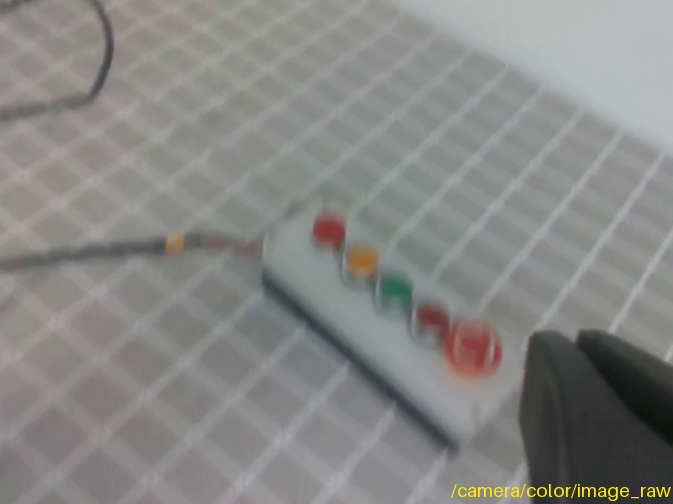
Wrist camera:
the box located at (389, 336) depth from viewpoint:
43.9 cm.
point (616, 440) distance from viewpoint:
6.0 cm.
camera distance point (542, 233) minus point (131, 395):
13.3 cm.
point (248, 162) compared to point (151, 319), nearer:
Point (151, 319).
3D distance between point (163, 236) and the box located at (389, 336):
22.9 cm.
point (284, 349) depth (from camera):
49.8 cm.
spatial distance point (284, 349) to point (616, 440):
44.5 cm.
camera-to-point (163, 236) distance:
55.1 cm.
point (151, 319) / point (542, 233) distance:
36.0 cm.
